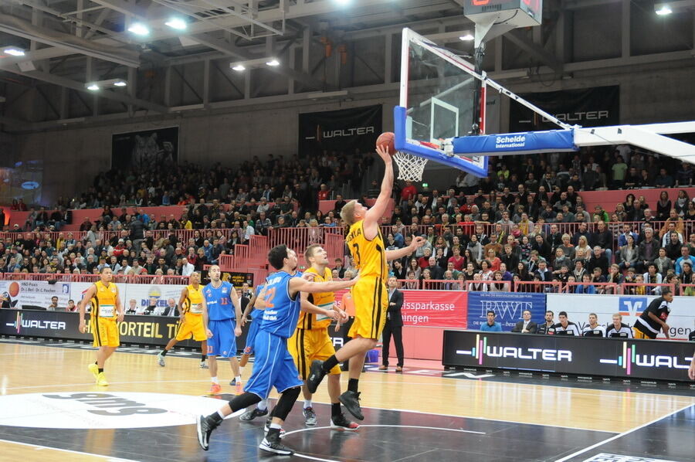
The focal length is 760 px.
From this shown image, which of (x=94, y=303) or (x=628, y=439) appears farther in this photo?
(x=94, y=303)

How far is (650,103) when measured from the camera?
2611cm

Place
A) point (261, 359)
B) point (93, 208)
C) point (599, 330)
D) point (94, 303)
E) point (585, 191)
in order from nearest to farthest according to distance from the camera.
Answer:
point (261, 359) → point (94, 303) → point (599, 330) → point (585, 191) → point (93, 208)

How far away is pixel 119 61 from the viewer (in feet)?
89.3

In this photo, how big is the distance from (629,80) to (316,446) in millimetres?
22854

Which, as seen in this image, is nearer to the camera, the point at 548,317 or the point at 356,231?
the point at 356,231

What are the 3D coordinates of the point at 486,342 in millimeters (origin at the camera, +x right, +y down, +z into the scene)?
(2934, 2348, 16016)

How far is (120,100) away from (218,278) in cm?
2399

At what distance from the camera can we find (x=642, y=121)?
2611 cm

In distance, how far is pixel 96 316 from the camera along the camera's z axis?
12.6 m

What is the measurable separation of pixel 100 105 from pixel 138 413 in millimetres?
32270

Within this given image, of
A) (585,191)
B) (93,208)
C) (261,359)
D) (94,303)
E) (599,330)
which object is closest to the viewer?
(261,359)

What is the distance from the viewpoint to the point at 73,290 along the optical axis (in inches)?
965

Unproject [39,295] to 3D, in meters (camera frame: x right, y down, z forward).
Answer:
(-10.34, 2.17, 25.58)

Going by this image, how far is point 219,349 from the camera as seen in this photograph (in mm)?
11883

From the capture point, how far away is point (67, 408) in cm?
945

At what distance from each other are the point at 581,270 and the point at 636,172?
6676 millimetres

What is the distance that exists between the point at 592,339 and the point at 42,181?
110 ft

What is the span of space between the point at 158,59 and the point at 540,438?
30329 millimetres

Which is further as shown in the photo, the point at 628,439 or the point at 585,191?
the point at 585,191

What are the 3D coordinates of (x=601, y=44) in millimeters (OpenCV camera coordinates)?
(8881, -6529, 26641)

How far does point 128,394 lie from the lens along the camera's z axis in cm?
1098

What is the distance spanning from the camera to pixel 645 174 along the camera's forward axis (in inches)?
891
